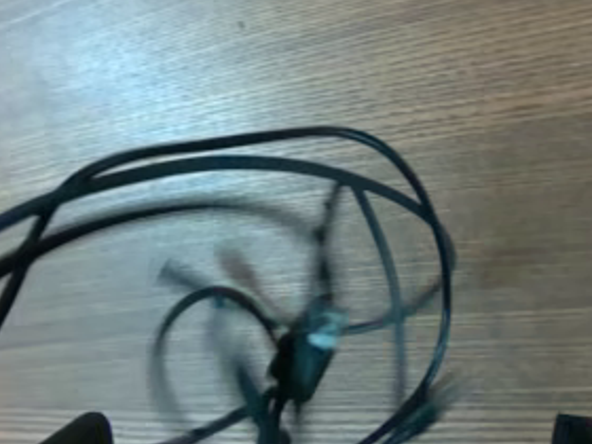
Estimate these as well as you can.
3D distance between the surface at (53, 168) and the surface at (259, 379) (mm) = 165
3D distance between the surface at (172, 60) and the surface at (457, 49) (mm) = 146
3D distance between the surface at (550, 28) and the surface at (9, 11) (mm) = 293
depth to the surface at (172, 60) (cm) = 35.4
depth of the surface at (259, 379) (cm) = 35.9
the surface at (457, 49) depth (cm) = 29.6
